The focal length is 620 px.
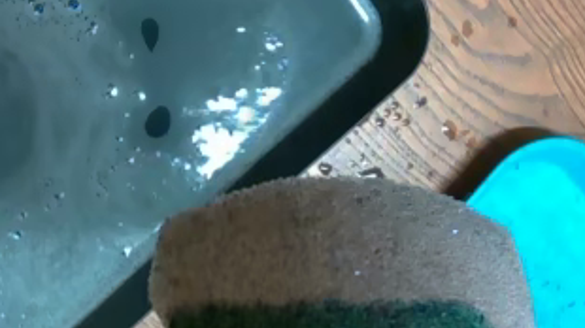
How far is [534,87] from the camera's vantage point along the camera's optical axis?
32.3cm

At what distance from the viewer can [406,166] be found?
31.3 cm

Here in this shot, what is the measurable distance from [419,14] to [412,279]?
20.7 cm

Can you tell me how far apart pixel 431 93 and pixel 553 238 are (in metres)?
0.116

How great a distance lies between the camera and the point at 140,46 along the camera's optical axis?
0.864 feet

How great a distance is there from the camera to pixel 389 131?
1.004ft

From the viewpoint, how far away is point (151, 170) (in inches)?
10.78

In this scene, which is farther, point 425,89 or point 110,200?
point 425,89

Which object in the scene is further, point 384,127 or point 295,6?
point 384,127

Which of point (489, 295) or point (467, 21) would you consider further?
point (467, 21)

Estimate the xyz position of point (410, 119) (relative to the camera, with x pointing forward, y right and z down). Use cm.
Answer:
(30.8, 6.0, -2.2)

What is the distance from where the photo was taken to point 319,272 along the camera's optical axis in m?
0.066

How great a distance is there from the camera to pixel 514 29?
314mm

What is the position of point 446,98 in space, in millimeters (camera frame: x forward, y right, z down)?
(311, 78, -33)

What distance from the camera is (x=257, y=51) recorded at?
0.906 ft

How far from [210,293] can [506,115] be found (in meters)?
0.284

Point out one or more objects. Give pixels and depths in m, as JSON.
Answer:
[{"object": "sponge", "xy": [342, 300], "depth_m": 0.065}, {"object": "black tray", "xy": [384, 27], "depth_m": 0.283}]

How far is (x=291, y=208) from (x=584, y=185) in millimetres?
310
